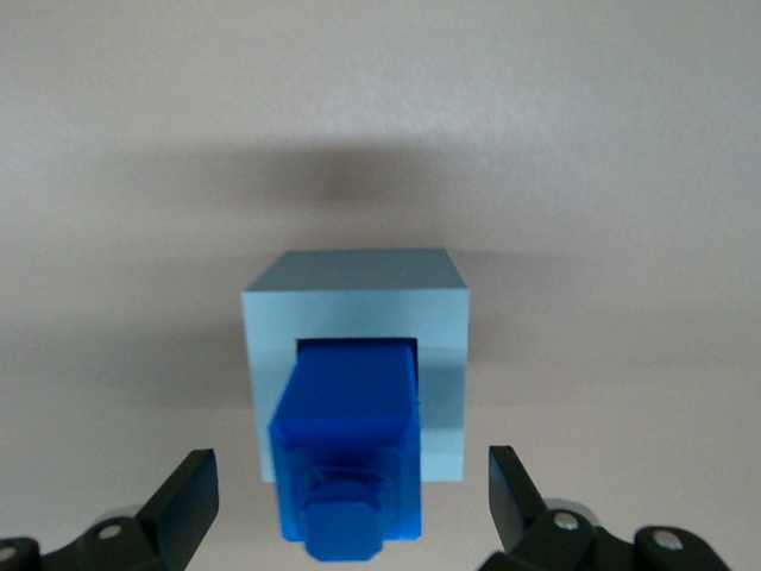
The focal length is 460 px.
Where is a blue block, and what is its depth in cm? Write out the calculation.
Position in the image: (345, 427)
Edges: (274, 452), (419, 449)
Size in pixels = √((419 - 274)² + (452 - 449)²) = 145 px
Physical size ≈ 4.3 cm
Depth = focal length × physical size / size in pixels = 460 × 4.3 / 145 = 13.6 cm
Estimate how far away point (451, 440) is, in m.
0.201
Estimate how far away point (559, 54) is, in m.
0.226
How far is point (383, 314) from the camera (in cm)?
18.4
